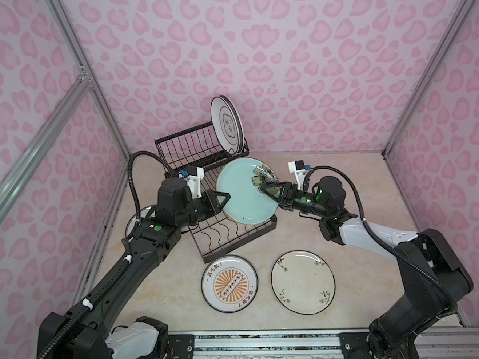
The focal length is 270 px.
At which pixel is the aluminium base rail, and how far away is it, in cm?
(341, 354), 74.1 cm
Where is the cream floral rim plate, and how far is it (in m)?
(303, 282), 0.861 m
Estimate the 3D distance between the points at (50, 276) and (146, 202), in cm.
37.8
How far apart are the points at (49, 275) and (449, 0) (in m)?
1.424
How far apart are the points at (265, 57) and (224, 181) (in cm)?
47.6
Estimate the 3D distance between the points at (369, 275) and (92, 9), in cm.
119.0
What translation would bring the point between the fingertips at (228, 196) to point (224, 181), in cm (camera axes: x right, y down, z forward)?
-1.0, -4.3, -0.3
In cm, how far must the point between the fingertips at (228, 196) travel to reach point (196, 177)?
11.3
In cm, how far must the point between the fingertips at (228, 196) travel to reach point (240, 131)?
20.6
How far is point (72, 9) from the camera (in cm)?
81.6
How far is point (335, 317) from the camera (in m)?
0.816
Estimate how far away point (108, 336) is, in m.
0.436
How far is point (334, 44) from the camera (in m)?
0.906
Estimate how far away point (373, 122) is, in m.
1.144
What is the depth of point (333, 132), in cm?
118.5
